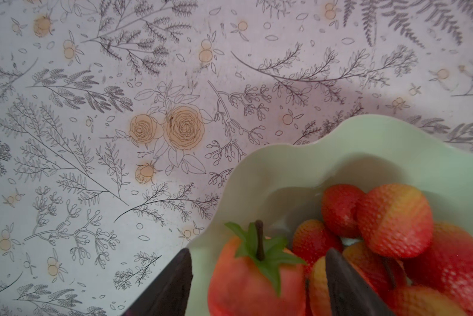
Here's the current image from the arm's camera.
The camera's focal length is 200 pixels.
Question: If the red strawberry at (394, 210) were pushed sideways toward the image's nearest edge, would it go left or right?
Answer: Right.

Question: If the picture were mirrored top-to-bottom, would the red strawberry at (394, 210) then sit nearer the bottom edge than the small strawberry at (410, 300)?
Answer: Yes.

